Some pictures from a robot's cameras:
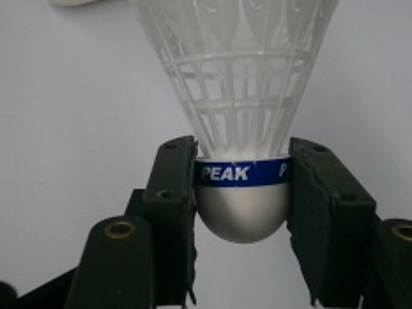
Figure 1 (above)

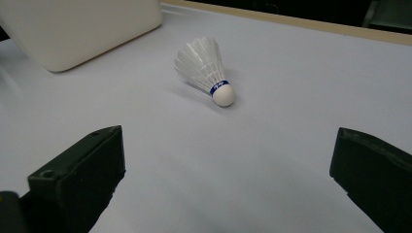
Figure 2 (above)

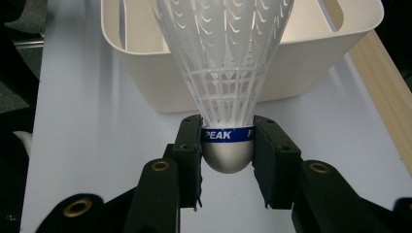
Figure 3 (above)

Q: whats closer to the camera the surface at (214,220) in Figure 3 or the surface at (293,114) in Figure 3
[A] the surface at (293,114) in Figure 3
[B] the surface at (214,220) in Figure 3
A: B
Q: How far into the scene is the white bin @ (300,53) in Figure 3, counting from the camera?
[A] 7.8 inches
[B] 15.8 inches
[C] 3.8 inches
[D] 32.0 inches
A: A
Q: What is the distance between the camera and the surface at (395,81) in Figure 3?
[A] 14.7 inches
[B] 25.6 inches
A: A
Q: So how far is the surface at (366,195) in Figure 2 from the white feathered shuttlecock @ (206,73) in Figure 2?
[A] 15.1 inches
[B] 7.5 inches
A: B
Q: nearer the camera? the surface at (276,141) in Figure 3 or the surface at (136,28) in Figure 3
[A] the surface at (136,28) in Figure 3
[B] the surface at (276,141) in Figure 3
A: B
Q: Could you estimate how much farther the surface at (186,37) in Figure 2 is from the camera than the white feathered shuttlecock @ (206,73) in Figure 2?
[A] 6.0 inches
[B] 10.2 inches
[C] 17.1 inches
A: A
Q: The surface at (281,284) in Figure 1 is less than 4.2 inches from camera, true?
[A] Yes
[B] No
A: B
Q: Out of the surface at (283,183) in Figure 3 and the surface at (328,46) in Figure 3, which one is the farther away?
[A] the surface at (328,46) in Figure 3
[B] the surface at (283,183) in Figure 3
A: A
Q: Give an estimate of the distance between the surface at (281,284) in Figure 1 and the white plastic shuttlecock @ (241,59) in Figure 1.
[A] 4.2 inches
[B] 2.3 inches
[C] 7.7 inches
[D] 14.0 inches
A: C
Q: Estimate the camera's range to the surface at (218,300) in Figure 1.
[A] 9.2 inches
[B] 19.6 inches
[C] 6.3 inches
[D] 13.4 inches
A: A
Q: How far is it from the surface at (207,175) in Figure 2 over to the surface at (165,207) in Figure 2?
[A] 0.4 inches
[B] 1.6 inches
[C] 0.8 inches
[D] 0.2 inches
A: B
